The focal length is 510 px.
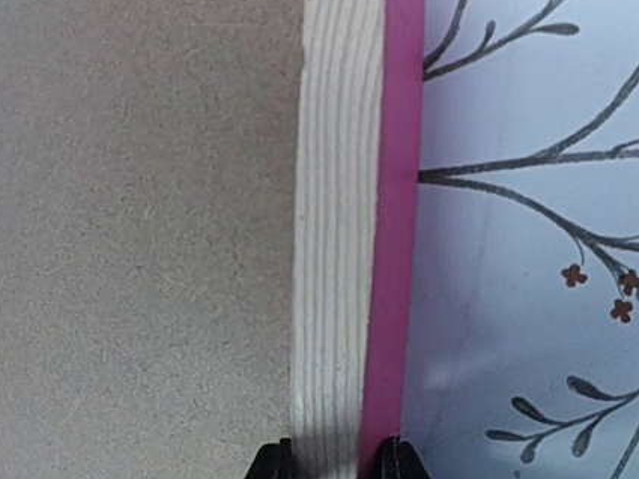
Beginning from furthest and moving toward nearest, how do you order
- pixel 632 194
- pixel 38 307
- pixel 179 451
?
pixel 38 307
pixel 179 451
pixel 632 194

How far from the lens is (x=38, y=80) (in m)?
0.14

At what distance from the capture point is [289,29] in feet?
0.31

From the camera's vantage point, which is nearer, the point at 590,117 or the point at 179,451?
the point at 590,117

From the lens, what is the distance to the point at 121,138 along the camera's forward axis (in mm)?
119

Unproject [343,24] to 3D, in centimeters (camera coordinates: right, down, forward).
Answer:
(0.4, -3.5, 7.8)

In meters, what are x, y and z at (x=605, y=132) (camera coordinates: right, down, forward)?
(0.047, -0.017, 0.075)

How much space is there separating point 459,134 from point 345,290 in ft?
0.11

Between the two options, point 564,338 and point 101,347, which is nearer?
point 564,338

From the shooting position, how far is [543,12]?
0.251ft

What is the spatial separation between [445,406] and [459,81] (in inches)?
2.42

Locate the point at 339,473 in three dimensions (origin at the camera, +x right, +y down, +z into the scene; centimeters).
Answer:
(0.3, 4.3, 8.7)

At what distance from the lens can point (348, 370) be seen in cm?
8.5

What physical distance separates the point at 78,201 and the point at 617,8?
0.13m

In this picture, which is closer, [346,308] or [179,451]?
[346,308]

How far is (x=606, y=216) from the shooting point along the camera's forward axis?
0.08m

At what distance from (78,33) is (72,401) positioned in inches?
4.35

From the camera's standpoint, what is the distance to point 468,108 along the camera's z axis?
0.282ft

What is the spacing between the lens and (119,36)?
0.12 meters

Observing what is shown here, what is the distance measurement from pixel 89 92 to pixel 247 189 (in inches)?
2.27

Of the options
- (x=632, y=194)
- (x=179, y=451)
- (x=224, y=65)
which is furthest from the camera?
(x=179, y=451)

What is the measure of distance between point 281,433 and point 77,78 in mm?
105

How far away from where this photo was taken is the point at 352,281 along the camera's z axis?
0.08 metres
